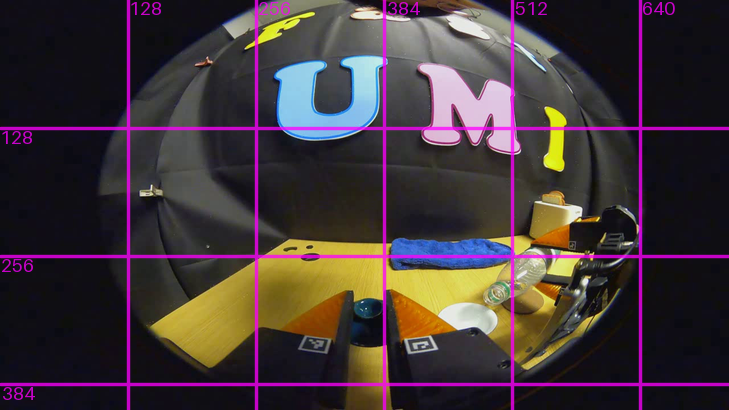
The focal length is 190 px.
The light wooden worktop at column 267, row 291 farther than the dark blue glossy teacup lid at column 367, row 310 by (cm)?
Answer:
around 15.9 centimeters
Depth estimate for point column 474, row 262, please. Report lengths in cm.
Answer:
around 34.9 centimeters
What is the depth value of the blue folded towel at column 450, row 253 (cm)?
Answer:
around 41.9 centimeters
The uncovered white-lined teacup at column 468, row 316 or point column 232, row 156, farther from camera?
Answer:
point column 232, row 156
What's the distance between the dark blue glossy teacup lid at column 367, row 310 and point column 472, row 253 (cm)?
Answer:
around 40.2 centimeters
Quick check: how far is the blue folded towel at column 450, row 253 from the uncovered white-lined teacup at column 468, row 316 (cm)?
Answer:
around 25.3 centimeters
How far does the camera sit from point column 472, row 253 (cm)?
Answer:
around 39.8 centimeters
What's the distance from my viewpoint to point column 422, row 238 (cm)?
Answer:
around 52.1 centimeters
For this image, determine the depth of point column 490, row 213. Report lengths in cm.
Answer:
around 45.8 centimeters
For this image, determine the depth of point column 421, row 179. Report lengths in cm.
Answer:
around 44.4 centimeters
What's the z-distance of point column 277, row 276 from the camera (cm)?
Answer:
around 34.0 centimeters
